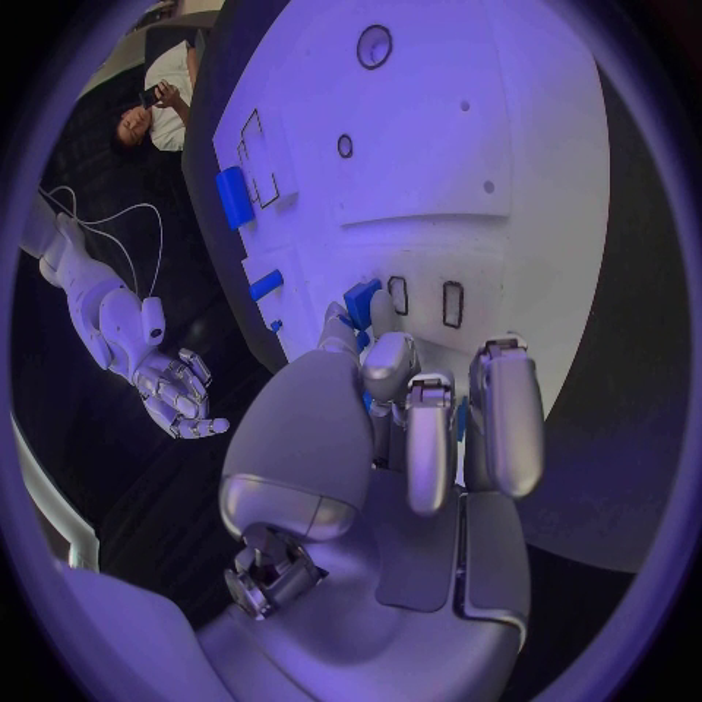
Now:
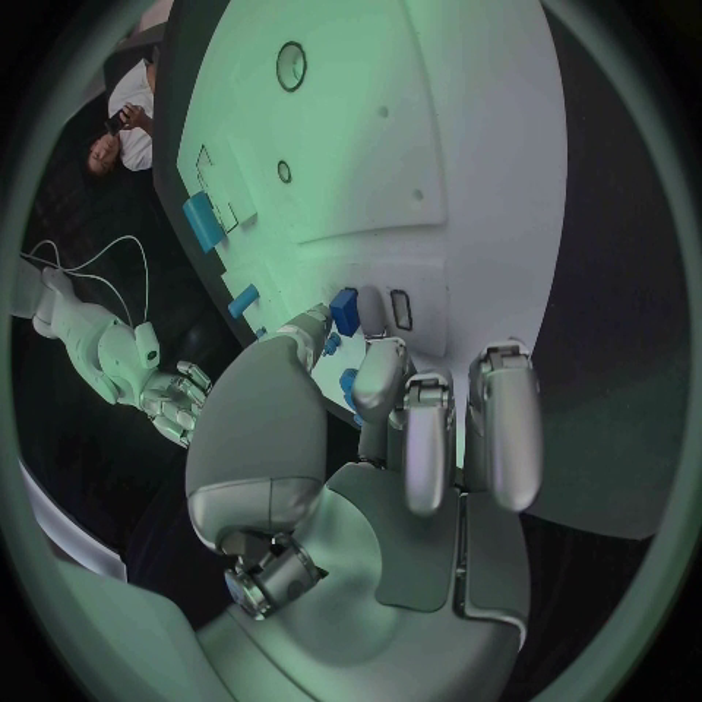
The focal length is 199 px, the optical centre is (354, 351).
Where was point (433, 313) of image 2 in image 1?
[485, 310]
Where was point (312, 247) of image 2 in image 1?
[358, 232]
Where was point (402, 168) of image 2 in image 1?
[476, 160]
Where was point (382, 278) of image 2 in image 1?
[437, 268]
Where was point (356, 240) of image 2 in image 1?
[411, 227]
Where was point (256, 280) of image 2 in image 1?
[283, 265]
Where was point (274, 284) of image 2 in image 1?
[302, 272]
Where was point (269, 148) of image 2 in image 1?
[333, 121]
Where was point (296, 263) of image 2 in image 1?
[334, 249]
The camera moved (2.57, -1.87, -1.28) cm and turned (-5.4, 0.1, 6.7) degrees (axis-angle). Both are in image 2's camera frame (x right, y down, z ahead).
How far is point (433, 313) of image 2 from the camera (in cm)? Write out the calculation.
Same point in image 1: (485, 310)
Lens distortion: too large to triangulate
Depth by eye ≈ 10.8 cm
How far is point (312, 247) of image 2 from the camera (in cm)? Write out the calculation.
Same point in image 1: (358, 232)
Lens distortion: too large to triangulate
Depth by eye ≈ 14.0 cm
